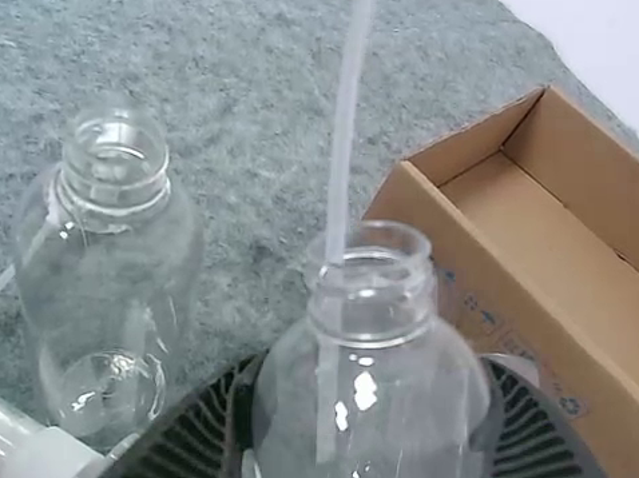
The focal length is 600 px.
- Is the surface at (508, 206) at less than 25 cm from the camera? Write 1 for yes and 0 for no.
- 0
